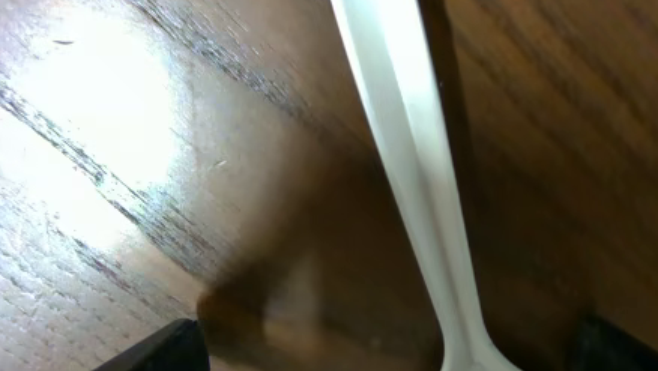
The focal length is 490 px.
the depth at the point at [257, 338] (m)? 0.103 m
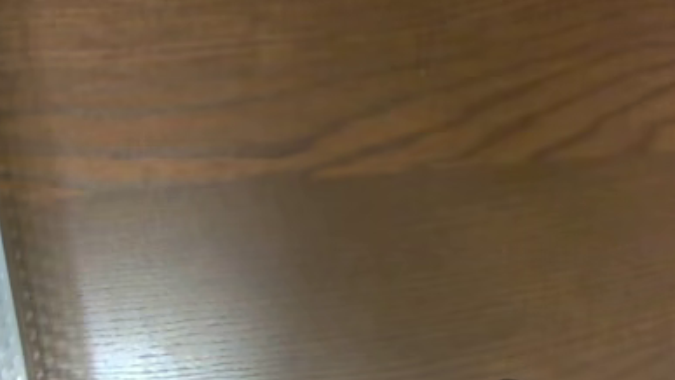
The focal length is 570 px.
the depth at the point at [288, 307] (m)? 0.369 m
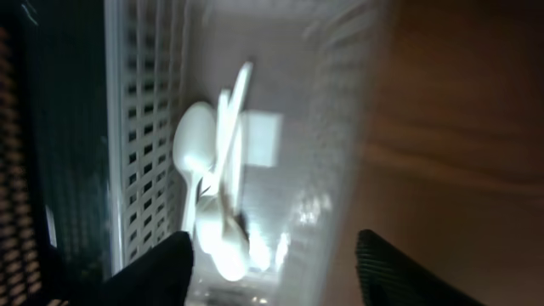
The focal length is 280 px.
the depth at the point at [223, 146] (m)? 0.232 m
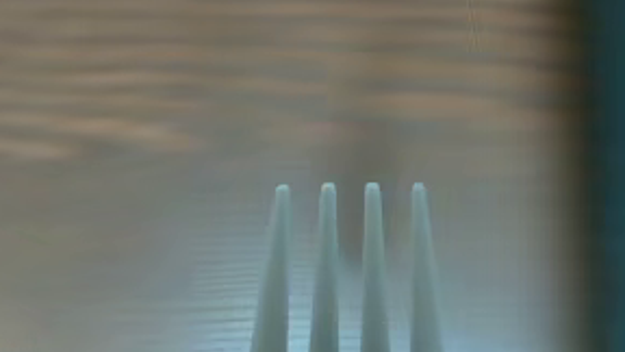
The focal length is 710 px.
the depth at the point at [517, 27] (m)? 0.307 m
